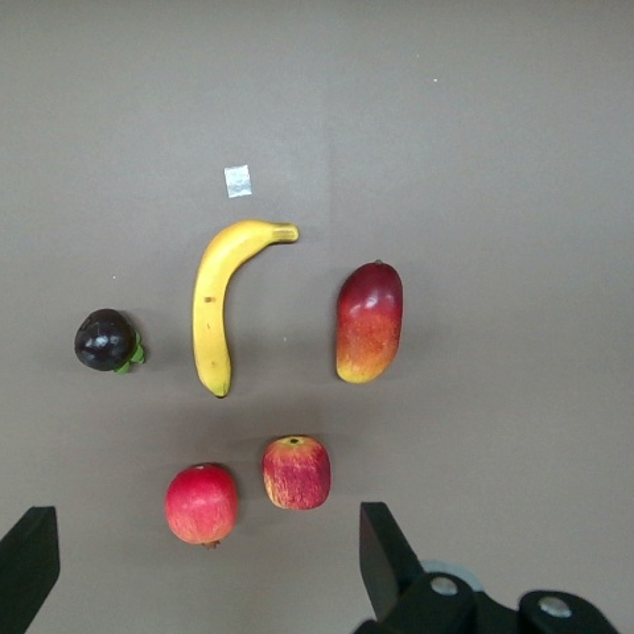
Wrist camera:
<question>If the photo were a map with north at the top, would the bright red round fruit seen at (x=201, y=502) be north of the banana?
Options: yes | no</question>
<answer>no</answer>
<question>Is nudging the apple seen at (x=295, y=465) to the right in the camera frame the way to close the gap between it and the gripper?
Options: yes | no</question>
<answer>no</answer>
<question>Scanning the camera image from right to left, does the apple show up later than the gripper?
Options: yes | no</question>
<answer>no</answer>
